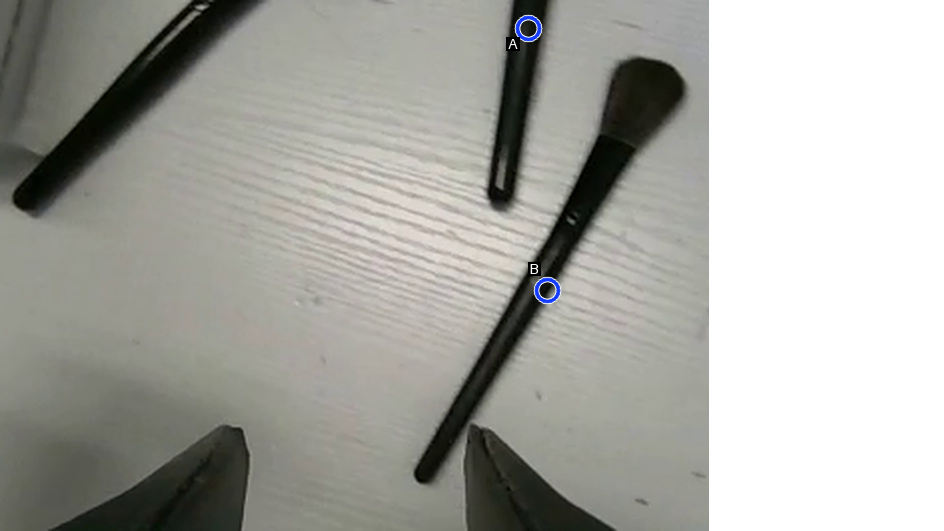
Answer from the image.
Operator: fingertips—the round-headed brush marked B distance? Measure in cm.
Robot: 15.3
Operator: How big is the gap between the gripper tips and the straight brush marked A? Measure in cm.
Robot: 19.9
